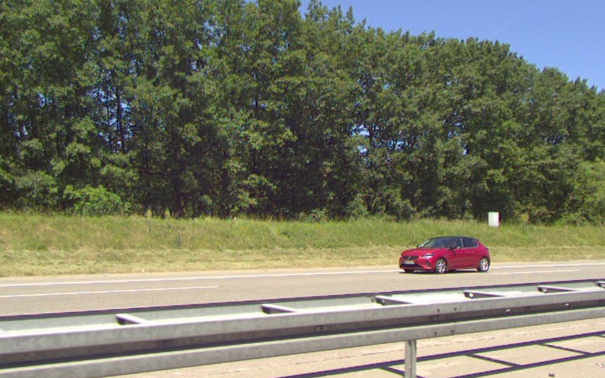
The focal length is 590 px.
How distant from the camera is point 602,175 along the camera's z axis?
66.1 metres

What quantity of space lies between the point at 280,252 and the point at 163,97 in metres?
15.5

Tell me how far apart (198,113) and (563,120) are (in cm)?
4467

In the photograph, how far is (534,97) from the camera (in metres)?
64.9

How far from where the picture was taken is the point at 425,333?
522 centimetres

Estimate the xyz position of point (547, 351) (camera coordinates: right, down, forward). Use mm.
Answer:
(2728, 1771, 7046)

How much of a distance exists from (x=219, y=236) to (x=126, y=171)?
37.4 ft

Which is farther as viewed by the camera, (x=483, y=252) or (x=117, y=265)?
(x=483, y=252)

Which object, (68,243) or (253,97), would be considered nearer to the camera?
(68,243)

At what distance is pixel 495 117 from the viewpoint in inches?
2453

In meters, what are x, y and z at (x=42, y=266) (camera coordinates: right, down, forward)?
(-9.65, 2.75, 20.94)

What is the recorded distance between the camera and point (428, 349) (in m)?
6.86

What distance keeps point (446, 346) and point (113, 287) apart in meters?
9.32

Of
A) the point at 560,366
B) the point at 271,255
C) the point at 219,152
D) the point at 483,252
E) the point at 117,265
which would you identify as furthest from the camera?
the point at 219,152

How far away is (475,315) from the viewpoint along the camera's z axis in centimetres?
572

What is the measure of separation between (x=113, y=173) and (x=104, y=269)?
20.6 meters

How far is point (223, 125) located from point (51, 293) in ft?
111

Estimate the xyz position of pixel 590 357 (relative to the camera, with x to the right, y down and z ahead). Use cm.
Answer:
(314, 180, 696)

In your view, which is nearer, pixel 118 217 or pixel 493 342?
pixel 493 342

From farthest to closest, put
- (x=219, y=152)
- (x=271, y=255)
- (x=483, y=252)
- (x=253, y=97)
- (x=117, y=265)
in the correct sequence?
(x=253, y=97) → (x=219, y=152) → (x=271, y=255) → (x=483, y=252) → (x=117, y=265)

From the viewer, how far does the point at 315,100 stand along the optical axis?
1809 inches

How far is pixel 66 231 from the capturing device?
23.9 metres

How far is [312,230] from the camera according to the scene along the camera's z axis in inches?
1276
